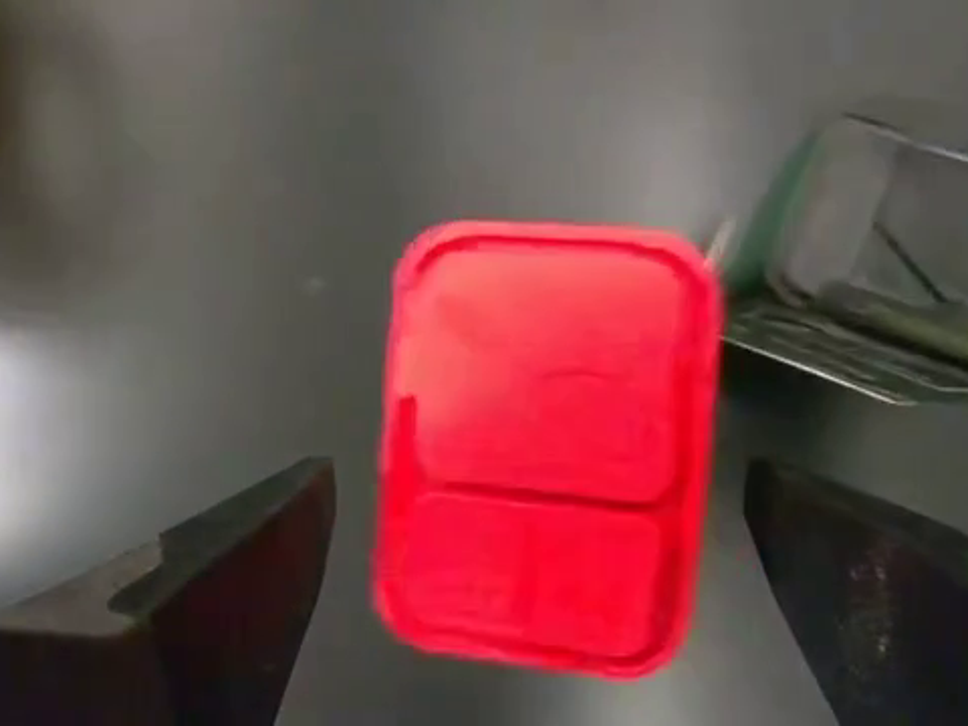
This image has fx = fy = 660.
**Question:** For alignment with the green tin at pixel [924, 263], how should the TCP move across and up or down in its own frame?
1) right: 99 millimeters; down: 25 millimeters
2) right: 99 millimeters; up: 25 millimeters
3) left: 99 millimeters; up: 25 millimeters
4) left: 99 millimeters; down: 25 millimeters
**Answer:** 2) right: 99 millimeters; up: 25 millimeters

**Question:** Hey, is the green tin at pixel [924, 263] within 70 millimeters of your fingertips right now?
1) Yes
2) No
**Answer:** 2) No

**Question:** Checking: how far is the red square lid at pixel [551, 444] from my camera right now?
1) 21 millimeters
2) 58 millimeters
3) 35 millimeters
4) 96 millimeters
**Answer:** 4) 96 millimeters

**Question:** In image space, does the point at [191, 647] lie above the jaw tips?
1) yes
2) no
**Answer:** 2) no

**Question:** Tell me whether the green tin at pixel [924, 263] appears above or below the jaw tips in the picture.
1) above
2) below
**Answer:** 1) above

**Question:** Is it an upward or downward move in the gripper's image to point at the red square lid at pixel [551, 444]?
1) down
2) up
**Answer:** 2) up

